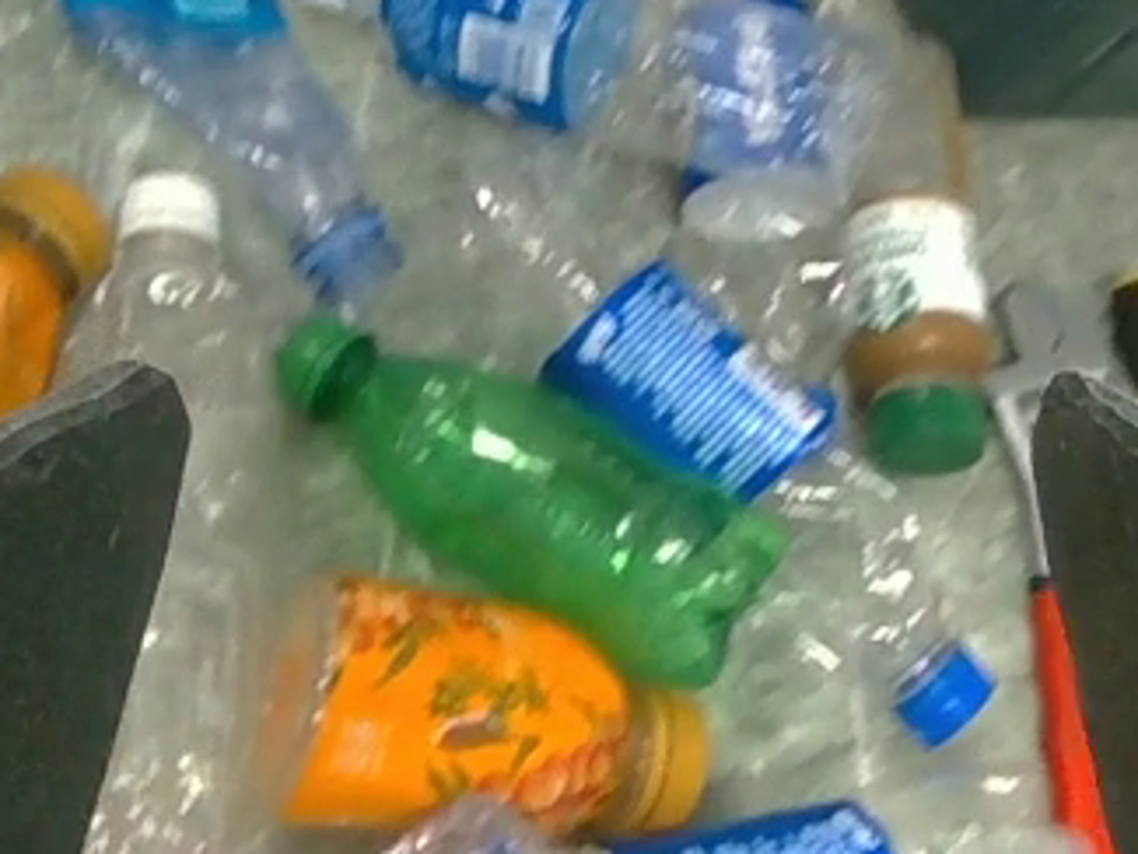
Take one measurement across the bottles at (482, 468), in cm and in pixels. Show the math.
True span ≈ 15.7 cm
Edge pixels: (278, 347), (736, 619)
Apparent span = sqrt((736 - 278)^2 + (619 - 347)^2) = 533 px
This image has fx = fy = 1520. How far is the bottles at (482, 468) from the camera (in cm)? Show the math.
Depth = focal length * true span / apparent span = 1520 * 15.7 / 533 = 44.8 cm
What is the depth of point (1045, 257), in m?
0.631
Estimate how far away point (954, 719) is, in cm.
45.3
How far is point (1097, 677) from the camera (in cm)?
12.9
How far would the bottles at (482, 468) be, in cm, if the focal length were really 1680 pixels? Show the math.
Depth = focal length * true span / apparent span = 1680 * 15.7 / 533 = 49.5 cm
